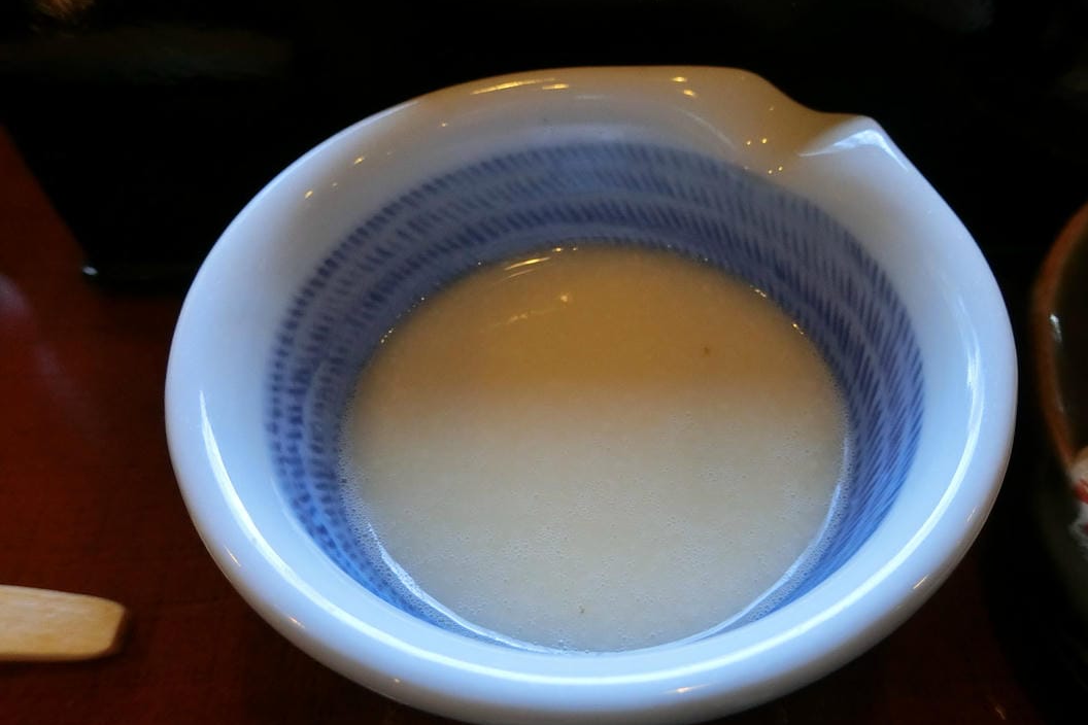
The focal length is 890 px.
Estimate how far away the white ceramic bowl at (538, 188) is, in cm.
16.3
